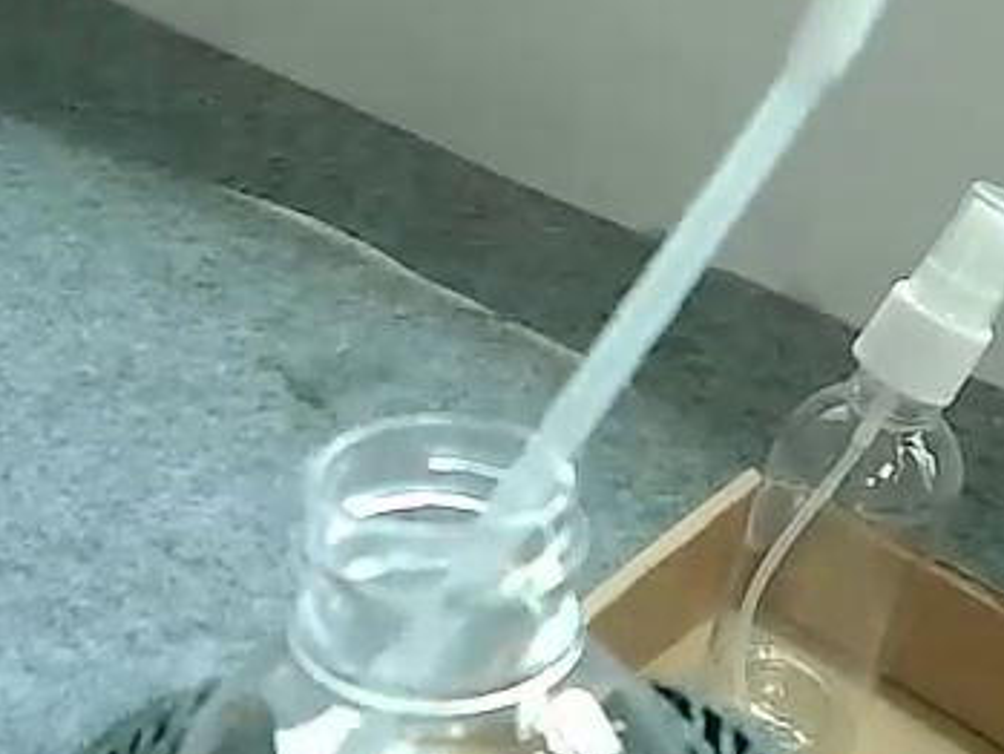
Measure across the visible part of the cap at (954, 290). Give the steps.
Real span ≈ 1.8 cm
Edge pixels: (918, 267), (995, 318)
Span in the image = √((995 − 918)² + (318 − 267)²) = 92 px
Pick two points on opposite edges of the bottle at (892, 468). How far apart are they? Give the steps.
Real span ≈ 4.0 cm
Edge pixels: (786, 423), (958, 497)
Span in the image = √((958 − 786)² + (497 − 423)²) = 187 px
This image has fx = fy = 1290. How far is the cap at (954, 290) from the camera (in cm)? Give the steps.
Distance from the camera = focal length × real span ÷ span in the image = 1290 × 1.8 ÷ 92 = 25.2 cm
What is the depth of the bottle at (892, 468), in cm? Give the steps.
Distance from the camera = focal length × real span ÷ span in the image = 1290 × 4.0 ÷ 187 = 27.6 cm
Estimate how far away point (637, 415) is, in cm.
43.7
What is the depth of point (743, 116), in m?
0.490
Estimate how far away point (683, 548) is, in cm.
33.0
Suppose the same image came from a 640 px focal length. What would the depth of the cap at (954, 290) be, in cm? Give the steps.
Distance from the camera = focal length × real span ÷ span in the image = 640 × 1.8 ÷ 92 = 12.5 cm
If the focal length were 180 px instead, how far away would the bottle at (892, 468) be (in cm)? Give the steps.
Distance from the camera = focal length × real span ÷ span in the image = 180 × 4.0 ÷ 187 = 3.9 cm
